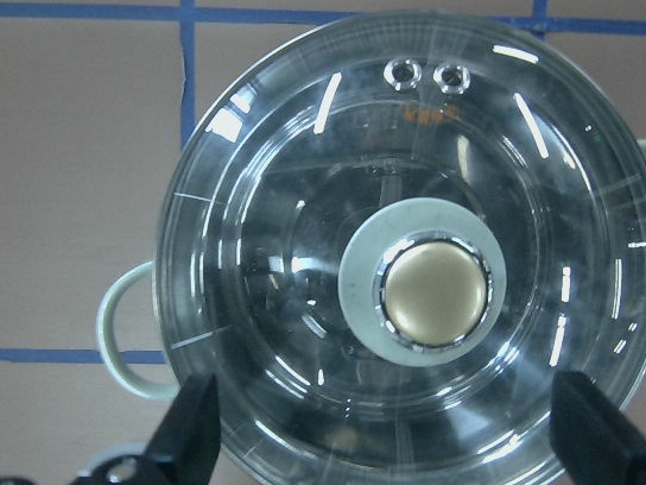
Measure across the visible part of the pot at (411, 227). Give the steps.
Real span ≈ 23.5 cm
Edges: (246, 468), (572, 64)
Span in pixels = √((572 - 246)² + (468 - 64)²) = 519 px
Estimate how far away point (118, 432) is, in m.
0.404
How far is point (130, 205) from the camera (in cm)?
38.6
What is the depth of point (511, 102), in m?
0.264
